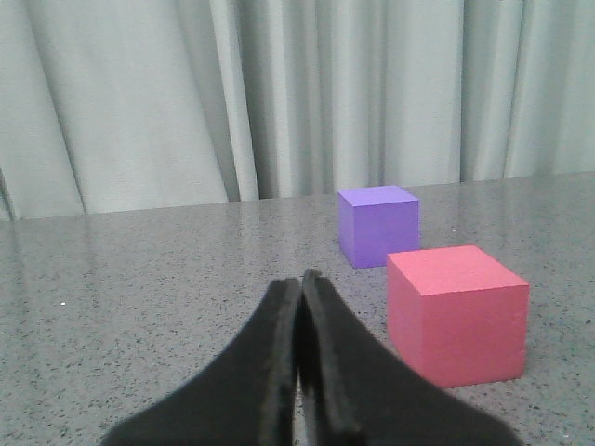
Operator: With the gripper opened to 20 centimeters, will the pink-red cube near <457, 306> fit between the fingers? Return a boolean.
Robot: true
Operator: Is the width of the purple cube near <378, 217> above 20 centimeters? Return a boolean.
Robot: false
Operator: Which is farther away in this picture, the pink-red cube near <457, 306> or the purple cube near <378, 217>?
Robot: the purple cube
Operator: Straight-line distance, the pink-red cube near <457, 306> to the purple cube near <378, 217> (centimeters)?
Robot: approximately 16.6 centimeters
